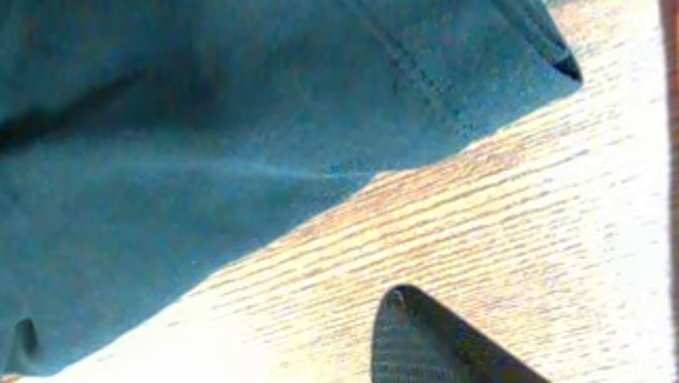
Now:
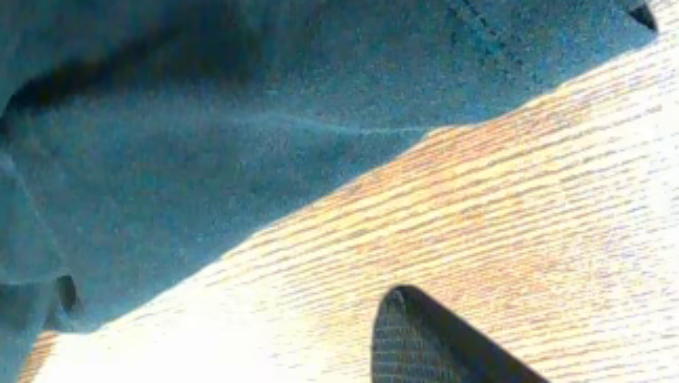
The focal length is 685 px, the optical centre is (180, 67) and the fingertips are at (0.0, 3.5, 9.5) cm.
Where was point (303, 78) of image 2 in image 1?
[256, 125]
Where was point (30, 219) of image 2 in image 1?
out of view
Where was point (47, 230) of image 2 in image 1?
[8, 275]
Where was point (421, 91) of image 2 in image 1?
[367, 137]
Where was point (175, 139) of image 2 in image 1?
[133, 185]
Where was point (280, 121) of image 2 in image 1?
[234, 165]
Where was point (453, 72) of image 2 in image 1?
[395, 120]
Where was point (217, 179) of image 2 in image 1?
[175, 222]
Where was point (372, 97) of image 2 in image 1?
[321, 143]
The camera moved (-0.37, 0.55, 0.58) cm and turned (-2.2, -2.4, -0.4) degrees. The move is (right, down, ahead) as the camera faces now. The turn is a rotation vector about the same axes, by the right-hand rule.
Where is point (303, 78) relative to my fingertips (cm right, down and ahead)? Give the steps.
In image 1: (256, 125)
Lens distortion: small
Without the rotation = (256, 125) rotated by (2.2, 2.4, 0.4) degrees = (285, 99)
Disparity in y = 99 − 78 = 21 px
Pixels from centre = 99 − 67 = 32 px
Depth = (focal length × move down − pixels from centre × move ahead) ÷ disparity = (685 × 0.55 − 32 × 0.58) ÷ 21 = (376.75 − 18.56) ÷ 21 = 358.19 ÷ 21 = 17.1 cm
Right of the camera = (x − centre x) × depth ÷ focal length = (303 − 180) × 17.1 ÷ 685 = 3.1 cm
Down from the camera = (y − centre y) × depth ÷ focal length = (78 − 67) × 17.1 ÷ 685 = 0.3 cm
From the fingertips = (right, down, depth) − fingertips = (3.1, 0.3, 17.1) − (0.0, 3.5, 9.5) = (3.1, -3.2, 7.6) cm
Between the fingers? no
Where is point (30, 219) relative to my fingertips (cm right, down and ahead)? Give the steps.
In image 1: out of view, so can't triangulate
Depth ≈ 22.1 cm
Right of the camera = (x − centre x) × depth ÷ focal length = (30 − 180) × 22.1 ÷ 685 = -4.8 cm
Down from the camera = (y − centre y) × depth ÷ focal length = (219 − 67) × 22.1 ÷ 685 = 4.9 cm
From the fingertips = (right, down, depth) − fingertips = (-4.8, 4.9, 22.1) − (0.0, 3.5, 9.5) = (-4.8, 1.4, 12.6) cm
Between the fingers? no
